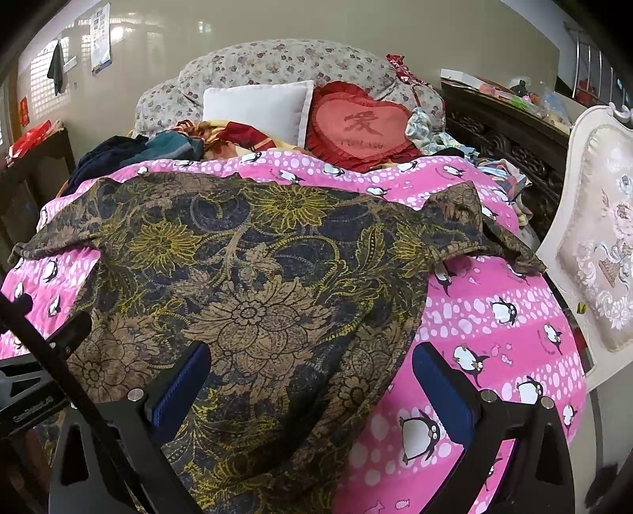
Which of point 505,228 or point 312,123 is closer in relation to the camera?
point 505,228

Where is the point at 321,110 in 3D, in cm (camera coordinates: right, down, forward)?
(3.1, -56.4, 70.9)

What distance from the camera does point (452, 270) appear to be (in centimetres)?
30.7

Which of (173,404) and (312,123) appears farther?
(312,123)

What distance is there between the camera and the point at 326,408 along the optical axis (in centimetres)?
16.5

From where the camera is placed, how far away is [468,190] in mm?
270

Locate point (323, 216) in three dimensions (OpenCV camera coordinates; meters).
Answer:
(0.014, -0.067, 0.286)

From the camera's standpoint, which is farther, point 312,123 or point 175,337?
point 312,123

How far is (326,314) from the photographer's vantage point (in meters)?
0.240

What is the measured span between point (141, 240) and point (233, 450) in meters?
0.276

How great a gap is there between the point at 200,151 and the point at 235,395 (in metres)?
0.721

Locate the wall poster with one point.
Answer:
[101,38]

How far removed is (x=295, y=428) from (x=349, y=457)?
0.162ft

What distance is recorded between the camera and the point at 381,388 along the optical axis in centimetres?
16.5

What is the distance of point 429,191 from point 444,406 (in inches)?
18.41

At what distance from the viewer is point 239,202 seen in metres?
0.288

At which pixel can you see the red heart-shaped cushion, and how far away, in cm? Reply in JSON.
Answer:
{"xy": [361, 125], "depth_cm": 67.0}

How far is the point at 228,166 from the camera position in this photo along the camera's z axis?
491 millimetres

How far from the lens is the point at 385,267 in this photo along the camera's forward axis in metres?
0.264
